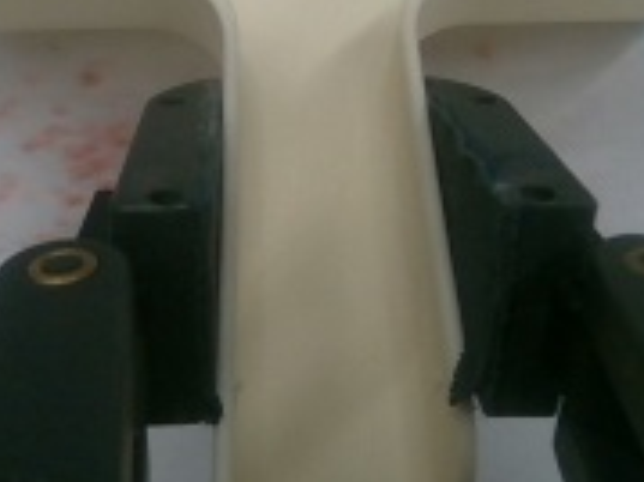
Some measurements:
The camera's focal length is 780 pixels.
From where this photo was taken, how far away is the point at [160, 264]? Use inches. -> About 3.0 in from the camera.
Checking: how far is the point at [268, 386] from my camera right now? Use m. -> About 0.099 m.
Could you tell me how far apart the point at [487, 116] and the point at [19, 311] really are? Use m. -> Close to 0.057 m.
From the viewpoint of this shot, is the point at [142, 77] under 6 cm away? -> No.
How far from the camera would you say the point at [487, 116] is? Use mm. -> Its depth is about 93 mm.
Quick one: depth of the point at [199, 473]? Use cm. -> 12.5 cm.
